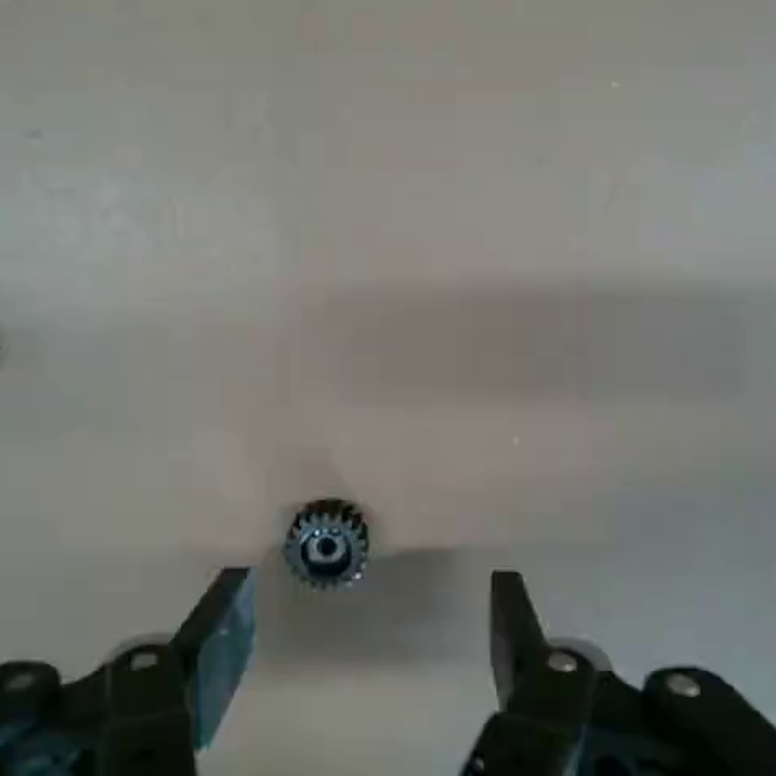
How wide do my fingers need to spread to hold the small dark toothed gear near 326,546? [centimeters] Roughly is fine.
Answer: Around 2 cm, I'd say.
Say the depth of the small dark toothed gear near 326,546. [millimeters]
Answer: The small dark toothed gear near 326,546 sits about 167 mm away.
